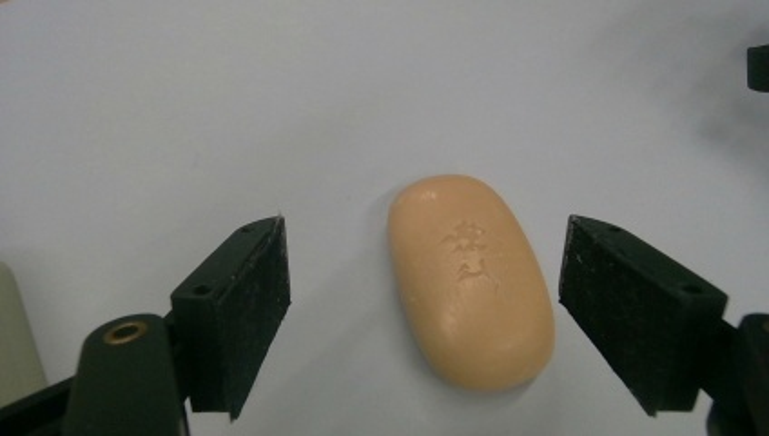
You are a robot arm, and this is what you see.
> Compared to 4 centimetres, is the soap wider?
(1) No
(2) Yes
2
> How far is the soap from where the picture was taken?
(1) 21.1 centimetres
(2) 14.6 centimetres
2
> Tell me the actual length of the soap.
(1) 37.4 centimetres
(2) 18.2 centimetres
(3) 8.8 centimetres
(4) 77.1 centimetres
3
